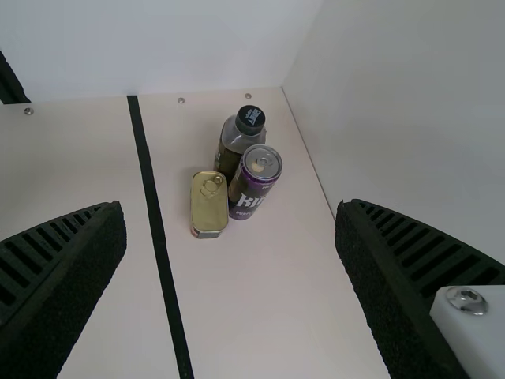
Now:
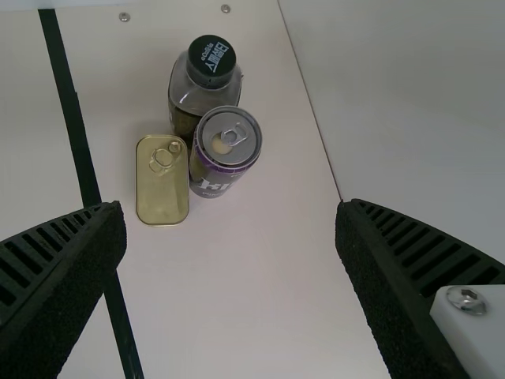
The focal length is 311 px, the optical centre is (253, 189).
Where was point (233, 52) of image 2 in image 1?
[263, 114]
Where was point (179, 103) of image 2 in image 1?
[228, 146]
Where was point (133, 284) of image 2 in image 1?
[183, 281]
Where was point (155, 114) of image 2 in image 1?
[200, 162]
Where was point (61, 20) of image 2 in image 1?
[140, 103]
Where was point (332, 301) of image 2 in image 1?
[336, 304]
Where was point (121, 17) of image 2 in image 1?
[179, 100]
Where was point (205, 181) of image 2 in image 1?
[243, 196]
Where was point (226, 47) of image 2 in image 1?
[259, 112]
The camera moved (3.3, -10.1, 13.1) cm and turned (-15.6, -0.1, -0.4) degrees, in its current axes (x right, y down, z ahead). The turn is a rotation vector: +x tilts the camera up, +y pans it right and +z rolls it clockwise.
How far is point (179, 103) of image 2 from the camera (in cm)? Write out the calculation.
Match in image 1: (228, 146)
Lens distortion: small
Without the rotation = (228, 146) rotated by (15.6, 0.1, 0.4) degrees = (227, 54)
Disparity in y = 54 - 103 = -49 px
Pixels from centre = 54 - 189 = -135 px
Depth = (focal length * move down - pixels from centre * move ahead) / disparity = (311 * (-10.1) - (-135) * 13.1) / (-49) = (-3141.1 - (-1768.5)) / (-49) = -1372.6 / (-49) = 28.0 cm
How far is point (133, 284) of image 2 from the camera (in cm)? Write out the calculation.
Match in image 1: (183, 281)
Lens distortion: small
Without the rotation = (183, 281) rotated by (15.6, 0.1, 0.4) degrees = (186, 193)
Disparity in y = 193 - 284 = -91 px
Pixels from centre = 193 - 189 = 4 px
Depth = (focal length * move down - pixels from centre * move ahead) / disparity = (311 * (-10.1) - 4 * 13.1) / (-91) = (-3141.1 - 52.4) / (-91) = -3193.5 / (-91) = 35.1 cm
